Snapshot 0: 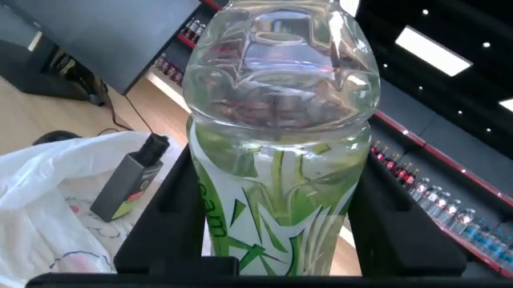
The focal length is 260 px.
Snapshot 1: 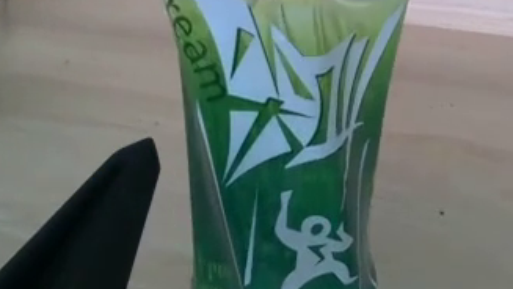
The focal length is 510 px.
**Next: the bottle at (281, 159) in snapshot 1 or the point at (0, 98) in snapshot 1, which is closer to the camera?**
Should be the bottle at (281, 159) in snapshot 1.

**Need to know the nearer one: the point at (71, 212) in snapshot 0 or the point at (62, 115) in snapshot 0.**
Pretty sure it's the point at (71, 212) in snapshot 0.

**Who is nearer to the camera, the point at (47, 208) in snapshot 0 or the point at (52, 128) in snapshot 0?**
Should be the point at (47, 208) in snapshot 0.

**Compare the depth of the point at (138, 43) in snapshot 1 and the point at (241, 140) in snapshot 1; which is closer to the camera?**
The point at (241, 140) in snapshot 1 is closest.

